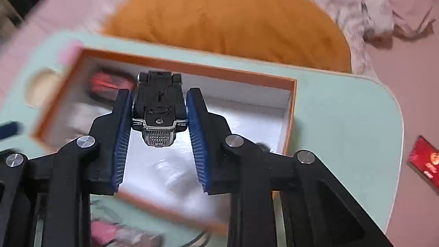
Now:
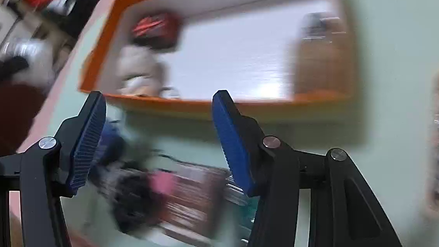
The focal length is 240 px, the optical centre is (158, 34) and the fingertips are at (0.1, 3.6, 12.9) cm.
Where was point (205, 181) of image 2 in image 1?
[141, 241]
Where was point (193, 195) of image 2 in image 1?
out of view
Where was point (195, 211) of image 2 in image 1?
out of view
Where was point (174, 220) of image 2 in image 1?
out of view
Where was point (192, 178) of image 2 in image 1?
[130, 237]
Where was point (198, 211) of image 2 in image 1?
out of view
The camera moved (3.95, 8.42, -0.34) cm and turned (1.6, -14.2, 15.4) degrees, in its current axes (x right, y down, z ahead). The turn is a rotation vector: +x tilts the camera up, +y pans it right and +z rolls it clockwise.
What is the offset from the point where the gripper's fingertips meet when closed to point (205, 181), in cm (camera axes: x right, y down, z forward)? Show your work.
Same point in image 1: (141, 241)
Lens distortion: too large to triangulate
Depth by eye ≈ 15.0 cm
Right of the camera ≈ 3.5 cm
Down from the camera ≈ 10.8 cm
Offset = (right, down, depth) − fingertips = (3.5, 10.8, 15.0) − (0.1, 3.6, 12.9) = (3.4, 7.2, 2.1) cm
Between the fingers? no
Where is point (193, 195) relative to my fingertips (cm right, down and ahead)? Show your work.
Same point in image 1: out of view, so can't triangulate
Depth by eye ≈ 14.9 cm
Right of the camera ≈ 2.7 cm
Down from the camera ≈ 12.1 cm
Offset = (right, down, depth) − fingertips = (2.7, 12.1, 14.9) − (0.1, 3.6, 12.9) = (2.6, 8.5, 2.0) cm
Between the fingers? no
